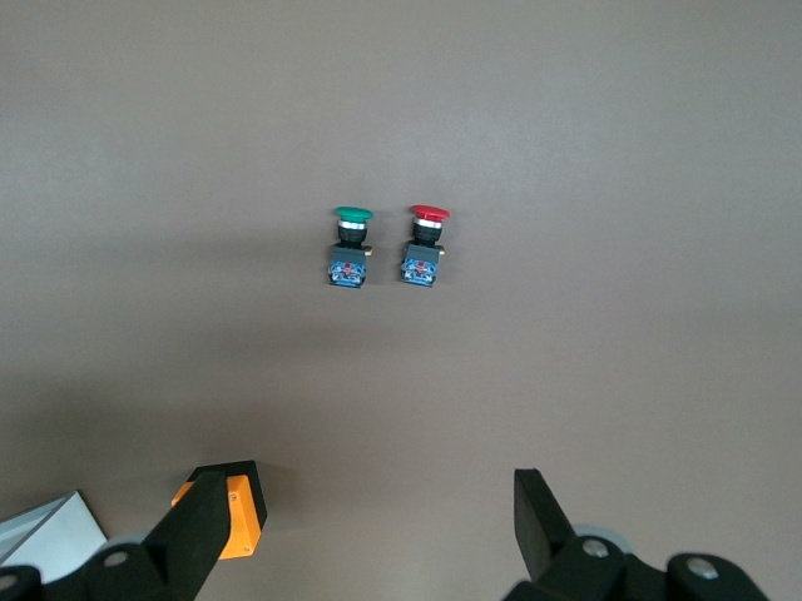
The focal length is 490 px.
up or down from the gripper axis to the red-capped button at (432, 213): up
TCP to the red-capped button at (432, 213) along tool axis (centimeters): 32
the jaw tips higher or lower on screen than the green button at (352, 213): lower
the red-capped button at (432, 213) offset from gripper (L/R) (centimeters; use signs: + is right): 4
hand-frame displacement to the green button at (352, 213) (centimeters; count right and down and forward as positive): [-4, -11, 33]
